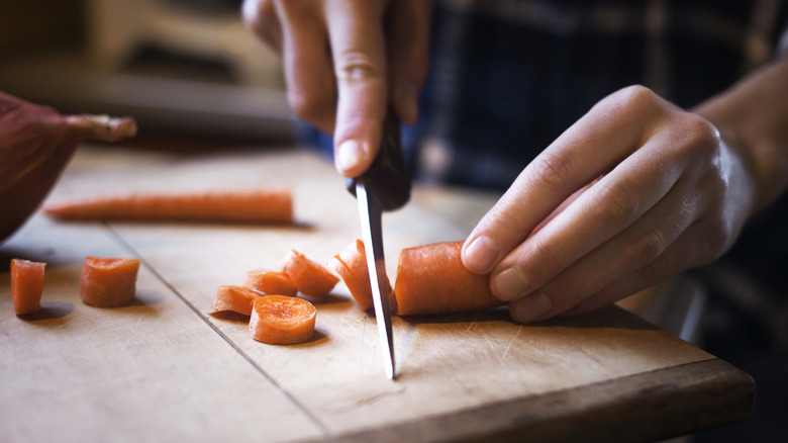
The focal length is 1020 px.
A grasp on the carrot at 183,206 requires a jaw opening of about 1.2 centimetres.
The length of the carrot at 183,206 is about 10.4 centimetres.
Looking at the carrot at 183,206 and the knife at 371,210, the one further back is the carrot.
